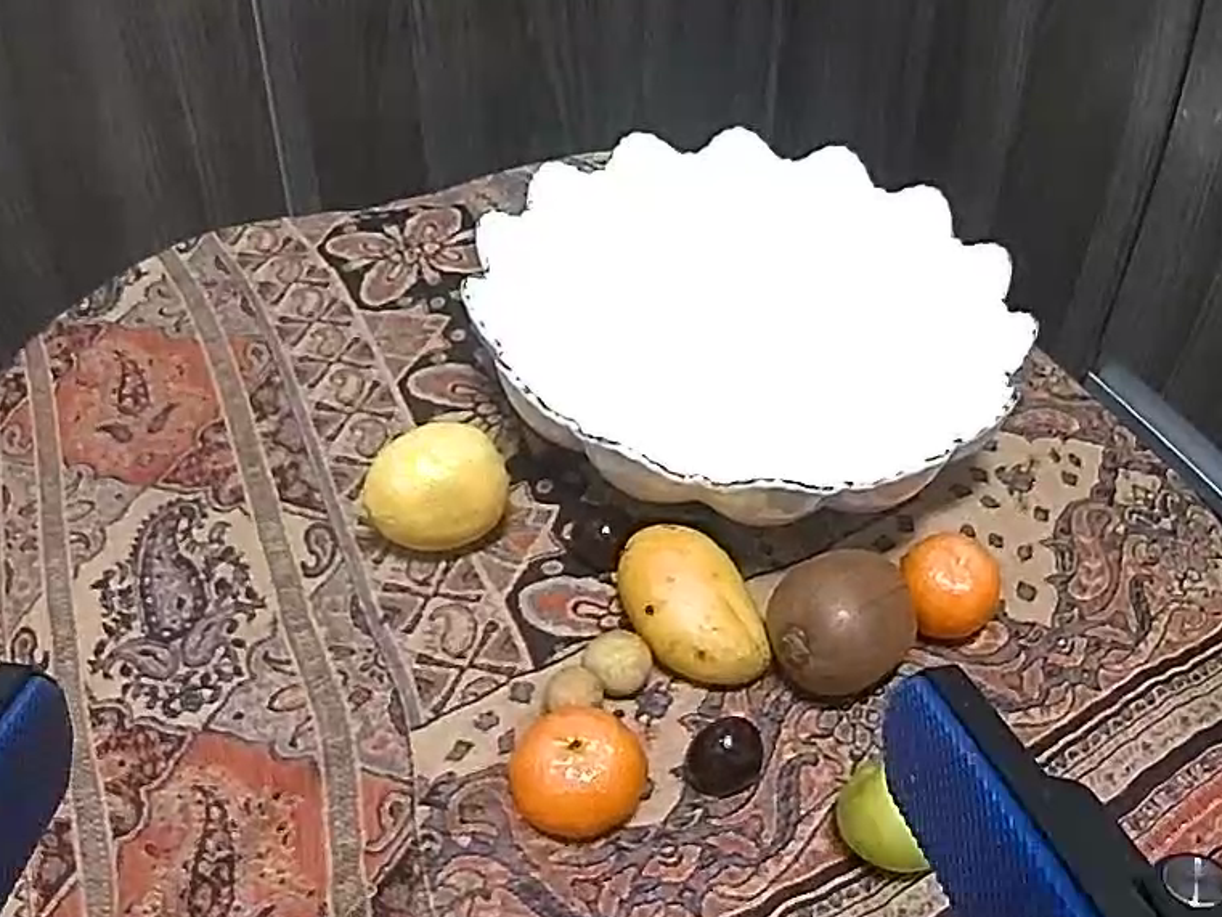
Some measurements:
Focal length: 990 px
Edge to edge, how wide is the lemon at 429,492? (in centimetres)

6.3

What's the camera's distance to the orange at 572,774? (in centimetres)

31.6

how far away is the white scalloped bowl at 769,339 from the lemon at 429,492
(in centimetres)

22.7

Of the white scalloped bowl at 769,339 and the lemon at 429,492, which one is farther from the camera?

white scalloped bowl

